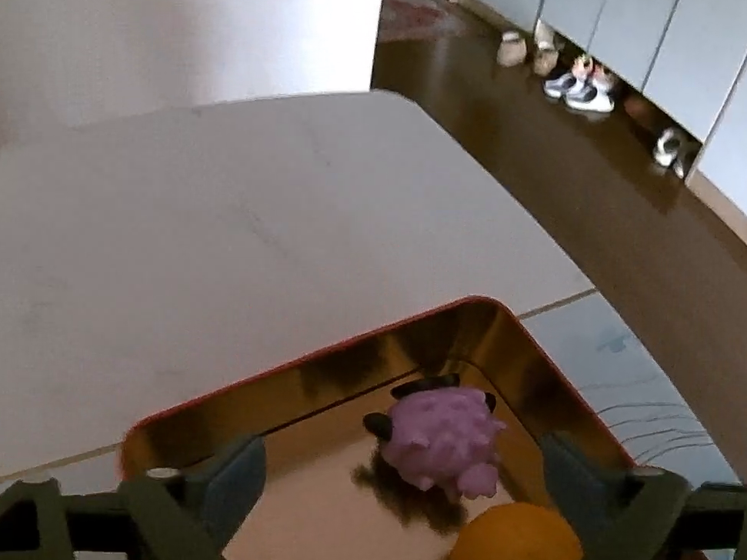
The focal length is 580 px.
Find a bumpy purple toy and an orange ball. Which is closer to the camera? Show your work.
Bumpy purple toy: at (439, 428), depth ≈ 23.2 cm
Orange ball: at (516, 550), depth ≈ 19.9 cm
Depths: 19.9 < 23.2
Answer: orange ball
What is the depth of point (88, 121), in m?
0.992
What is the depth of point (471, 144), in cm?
182.8
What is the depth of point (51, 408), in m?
0.259
